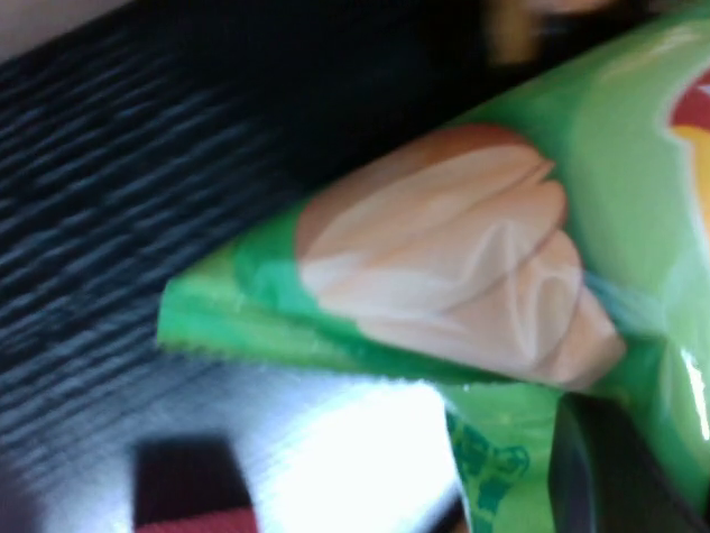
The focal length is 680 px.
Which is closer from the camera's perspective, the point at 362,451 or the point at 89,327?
the point at 89,327

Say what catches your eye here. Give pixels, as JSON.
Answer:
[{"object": "green bag", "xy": [467, 255]}]

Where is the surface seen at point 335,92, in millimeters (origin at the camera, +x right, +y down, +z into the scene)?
(-5, -45, 175)

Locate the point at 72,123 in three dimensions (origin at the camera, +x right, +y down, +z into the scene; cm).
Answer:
(-6.6, -3.4, 16.1)

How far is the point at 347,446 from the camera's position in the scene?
7.97 inches

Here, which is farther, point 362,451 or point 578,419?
point 362,451

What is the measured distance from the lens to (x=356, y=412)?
200mm

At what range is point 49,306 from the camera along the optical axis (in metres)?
0.170

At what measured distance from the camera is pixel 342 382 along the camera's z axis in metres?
0.197

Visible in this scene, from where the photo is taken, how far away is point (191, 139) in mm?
169

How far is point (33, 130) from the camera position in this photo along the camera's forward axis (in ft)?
0.522

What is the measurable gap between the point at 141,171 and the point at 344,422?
0.300 ft

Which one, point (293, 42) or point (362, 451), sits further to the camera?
point (362, 451)

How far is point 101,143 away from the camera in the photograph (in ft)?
0.536

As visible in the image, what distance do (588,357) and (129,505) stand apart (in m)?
0.141

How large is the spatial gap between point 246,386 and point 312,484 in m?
0.038

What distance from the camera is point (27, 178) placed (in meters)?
0.161

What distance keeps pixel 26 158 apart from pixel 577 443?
0.135 metres
